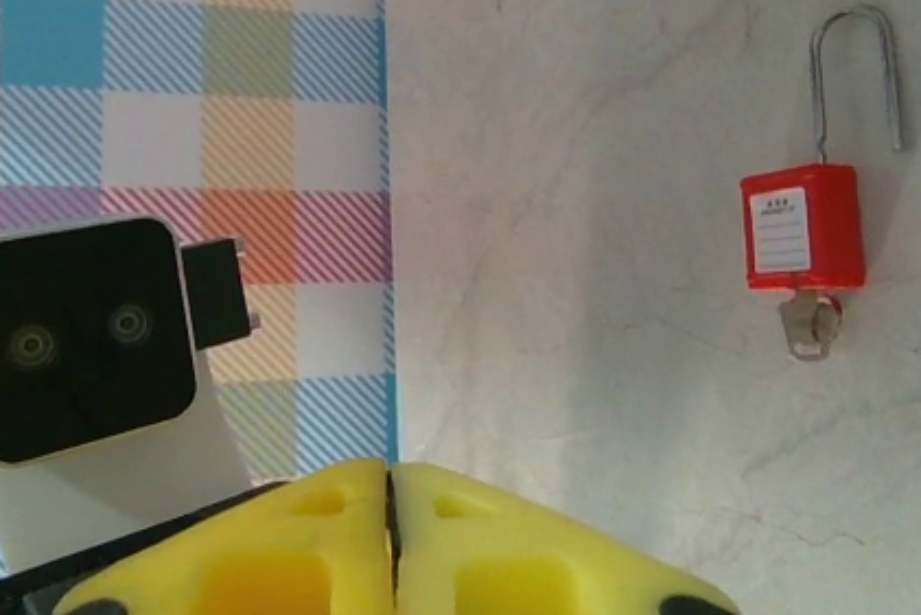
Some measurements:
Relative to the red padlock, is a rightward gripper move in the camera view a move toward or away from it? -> Toward
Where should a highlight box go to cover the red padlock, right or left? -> Right
